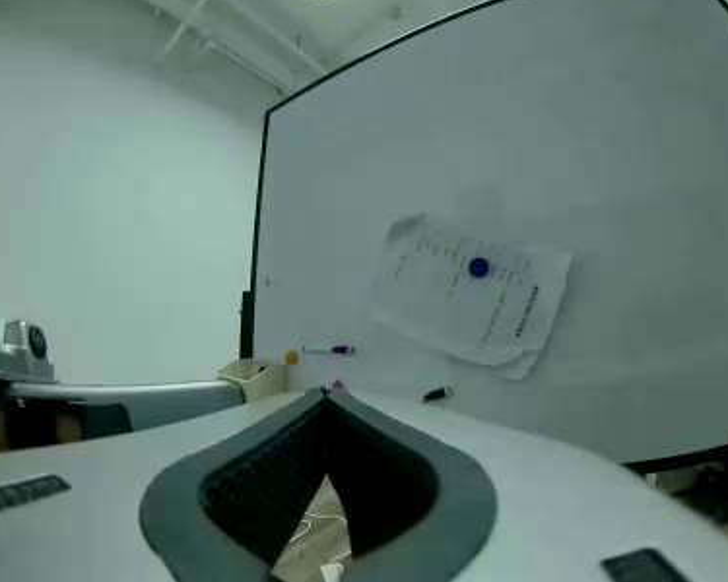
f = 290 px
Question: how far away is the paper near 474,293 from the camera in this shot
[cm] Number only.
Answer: 48.4

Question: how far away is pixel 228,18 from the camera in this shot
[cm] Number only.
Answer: 141.8

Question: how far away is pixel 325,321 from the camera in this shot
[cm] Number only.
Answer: 61.9

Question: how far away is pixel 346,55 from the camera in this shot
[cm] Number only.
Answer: 204.0

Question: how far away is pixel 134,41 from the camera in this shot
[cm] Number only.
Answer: 108.4

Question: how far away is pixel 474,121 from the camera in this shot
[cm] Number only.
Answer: 49.0

